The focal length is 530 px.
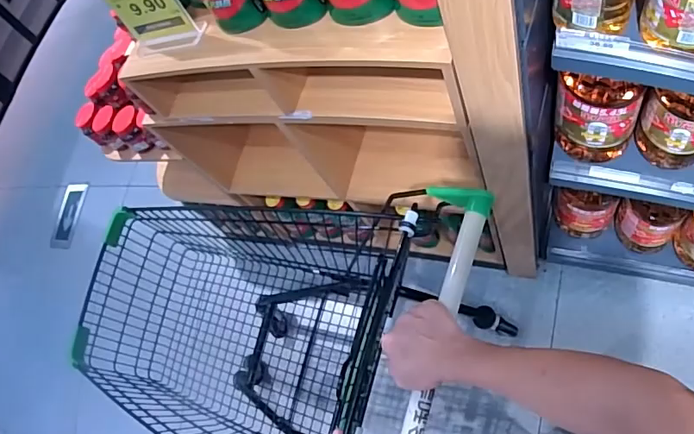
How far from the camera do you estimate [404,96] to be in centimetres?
83.6

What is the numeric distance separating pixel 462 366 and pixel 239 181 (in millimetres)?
1010

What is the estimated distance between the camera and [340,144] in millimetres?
1250

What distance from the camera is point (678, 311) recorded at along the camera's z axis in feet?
4.080

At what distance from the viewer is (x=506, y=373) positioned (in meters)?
0.450

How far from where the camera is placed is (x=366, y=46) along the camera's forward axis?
2.338ft

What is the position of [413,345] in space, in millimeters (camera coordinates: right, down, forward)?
(70, 139, 563)

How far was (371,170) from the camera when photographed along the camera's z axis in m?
1.240

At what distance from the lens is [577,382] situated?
1.216 ft

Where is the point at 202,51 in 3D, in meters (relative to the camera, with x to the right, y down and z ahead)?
(-0.251, -0.272, 0.828)

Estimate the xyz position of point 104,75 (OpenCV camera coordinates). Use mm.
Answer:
(-647, -378, 1241)

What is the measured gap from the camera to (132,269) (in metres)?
1.141

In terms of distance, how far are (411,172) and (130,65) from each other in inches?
25.95

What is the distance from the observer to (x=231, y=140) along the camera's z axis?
1.335m
